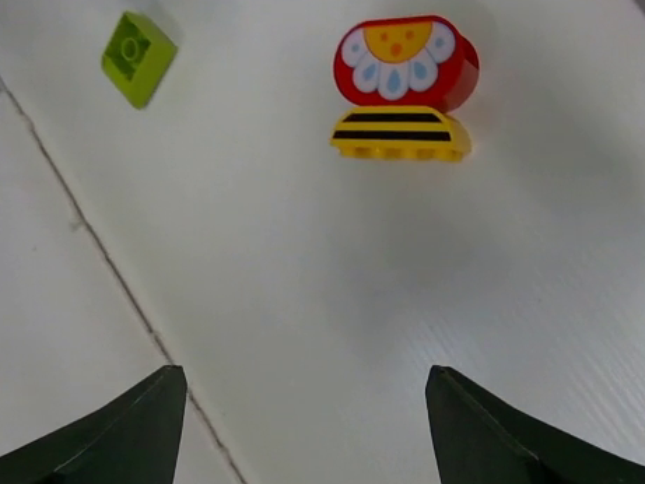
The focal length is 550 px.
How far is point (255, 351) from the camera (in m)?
0.355
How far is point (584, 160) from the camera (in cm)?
24.8
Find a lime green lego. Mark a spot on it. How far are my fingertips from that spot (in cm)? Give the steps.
Where the fingertips would meet: at (304, 379), depth ≈ 14.9 cm
Lime green lego: at (139, 55), depth ≈ 33.5 cm
Forward = object depth - fingertip depth = 33.5 - 14.9 = 18.6 cm
Right of the fingertips ≈ -10.5 cm
Down from the fingertips ≈ -17.1 cm
Straight-line distance = √(forward² + right² + down²) = √(18.6² + (-10.5)² + (-17.1)²) = 27.4 cm
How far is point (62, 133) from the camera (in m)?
0.405
